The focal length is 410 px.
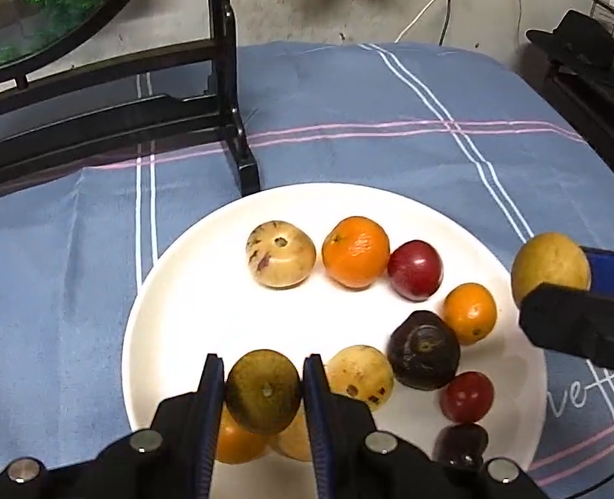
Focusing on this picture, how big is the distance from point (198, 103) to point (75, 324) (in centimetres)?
21.2

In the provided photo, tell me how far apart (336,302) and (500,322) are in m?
0.115

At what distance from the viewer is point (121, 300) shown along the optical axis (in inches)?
10.08

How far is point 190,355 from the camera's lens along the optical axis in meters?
0.227

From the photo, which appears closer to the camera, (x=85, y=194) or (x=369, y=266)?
(x=369, y=266)

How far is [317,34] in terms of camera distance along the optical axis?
0.949 metres

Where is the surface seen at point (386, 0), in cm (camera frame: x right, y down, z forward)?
(22.3, -64.0, 89.9)

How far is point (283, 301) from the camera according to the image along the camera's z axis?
10.40 inches

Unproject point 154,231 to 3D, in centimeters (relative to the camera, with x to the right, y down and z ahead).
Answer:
(-11.8, -1.5, 30.2)

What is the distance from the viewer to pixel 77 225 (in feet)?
0.963

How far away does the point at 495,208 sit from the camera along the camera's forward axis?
330 millimetres

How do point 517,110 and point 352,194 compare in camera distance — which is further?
point 517,110

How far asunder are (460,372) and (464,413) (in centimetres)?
4.2

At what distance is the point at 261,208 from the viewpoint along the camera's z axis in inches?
11.13

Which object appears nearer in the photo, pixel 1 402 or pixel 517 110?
pixel 1 402

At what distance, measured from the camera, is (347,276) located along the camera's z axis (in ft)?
0.843

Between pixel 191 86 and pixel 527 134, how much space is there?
1.282 feet
